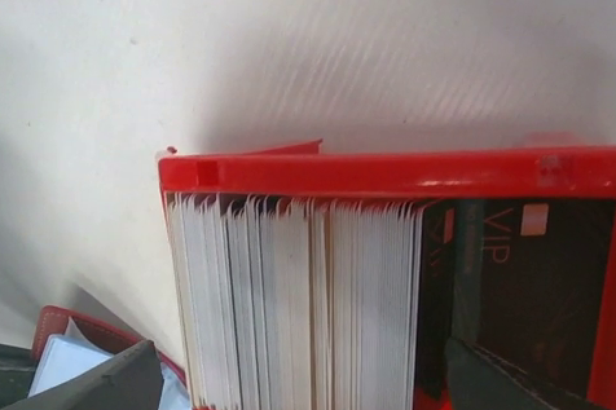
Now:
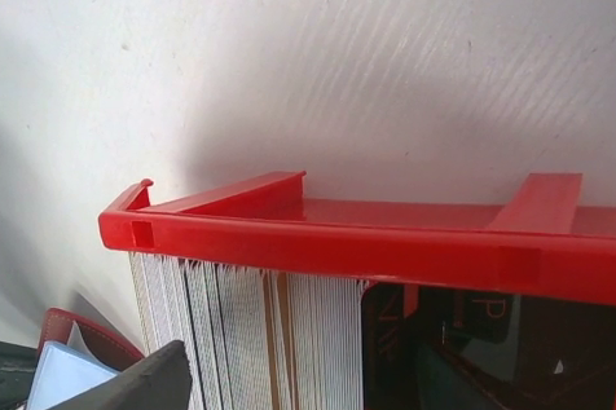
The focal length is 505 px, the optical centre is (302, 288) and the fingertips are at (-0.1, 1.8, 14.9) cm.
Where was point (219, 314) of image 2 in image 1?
[259, 253]
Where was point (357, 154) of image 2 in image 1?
[361, 124]
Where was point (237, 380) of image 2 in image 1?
[273, 323]
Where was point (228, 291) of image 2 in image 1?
[271, 231]
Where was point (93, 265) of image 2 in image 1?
[96, 256]
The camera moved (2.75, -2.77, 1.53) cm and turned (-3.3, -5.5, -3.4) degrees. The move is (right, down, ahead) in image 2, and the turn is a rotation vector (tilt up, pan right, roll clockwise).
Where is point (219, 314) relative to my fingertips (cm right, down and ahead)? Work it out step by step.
Match in image 1: (259, 253)
Lens distortion: small
Without the rotation = (259, 253) rotated by (3.3, 5.5, 3.4) degrees = (310, 223)
Shift in x = 310 - 219 = 91 px
Pixels from centre = 310 - 302 = 8 px
Depth = (focal length * move right - pixels from centre * move ahead) / shift = (505 * 2.75 - 8 * 1.53) / 91 = (1388.75 - 12.24) / 91 = 1376.51 / 91 = 15.1 cm
Right of the camera = (x - centre x) * depth / focal length = (219 - 302) * 15.1 / 505 = -2.5 cm
Down from the camera = (y - centre y) * depth / focal length = (314 - 288) * 15.1 / 505 = 0.8 cm
Offset = (right, down, depth) - fingertips = (-2.5, 0.8, 15.1) - (-0.1, 1.8, 14.9) = (-2.4, -1.0, 0.2) cm
Would closing now pinch that exact spot? maybe
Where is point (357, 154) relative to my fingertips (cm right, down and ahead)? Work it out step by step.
Match in image 1: (361, 124)
Lens distortion: small
Without the rotation = (361, 124) rotated by (3.3, 5.5, 3.4) degrees = (424, 93)
Shift in x = 424 - 357 = 67 px
Pixels from centre = 424 - 302 = 122 px
Depth = (focal length * move right - pixels from centre * move ahead) / shift = (505 * 2.75 - 122 * 1.53) / 67 = (1388.75 - 186.66) / 67 = 1202.09 / 67 = 17.9 cm
Right of the camera = (x - centre x) * depth / focal length = (357 - 302) * 17.9 / 505 = 1.9 cm
Down from the camera = (y - centre y) * depth / focal length = (154 - 288) * 17.9 / 505 = -4.7 cm
Offset = (right, down, depth) - fingertips = (1.9, -4.7, 17.9) - (-0.1, 1.8, 14.9) = (2.0, -6.5, 3.0) cm
Would closing now pinch that exact spot? no
